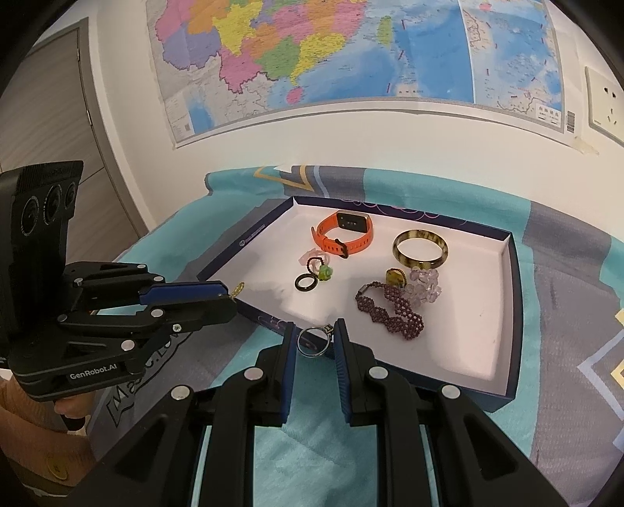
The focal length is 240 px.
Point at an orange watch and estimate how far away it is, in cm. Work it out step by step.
Position in the image: (347, 220)
Endpoints: (318, 246), (371, 220)
Apparent size = sqrt((371 - 318)**2 + (246 - 220)**2) = 59 px
True size ~ 6.9 cm
Depth = focal length * true size / apparent size = 240 * 6.9 / 59 = 28.1 cm
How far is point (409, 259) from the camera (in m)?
0.223
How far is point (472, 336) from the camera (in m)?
0.159
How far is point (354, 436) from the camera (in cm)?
12.8
